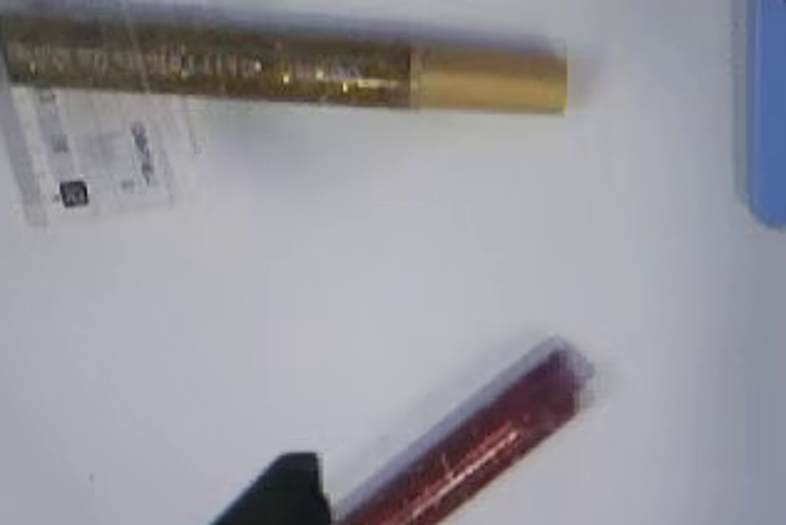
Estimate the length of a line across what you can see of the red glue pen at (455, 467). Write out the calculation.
Physical size: about 1.6 cm
Edge pixels: (433, 440), (476, 494)
Size in the image = sqrt((476 - 433)^2 + (494 - 440)^2) = 69 px
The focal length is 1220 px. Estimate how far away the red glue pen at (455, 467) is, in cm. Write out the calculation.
Distance from the camera = focal length * physical size / size in the image = 1220 * 1.6 / 69 = 28.3 cm
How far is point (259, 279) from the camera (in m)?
0.270
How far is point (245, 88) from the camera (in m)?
0.250
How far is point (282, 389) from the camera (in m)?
0.276
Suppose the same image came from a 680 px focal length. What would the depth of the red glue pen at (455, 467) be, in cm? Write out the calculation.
Distance from the camera = focal length * physical size / size in the image = 680 * 1.6 / 69 = 15.8 cm
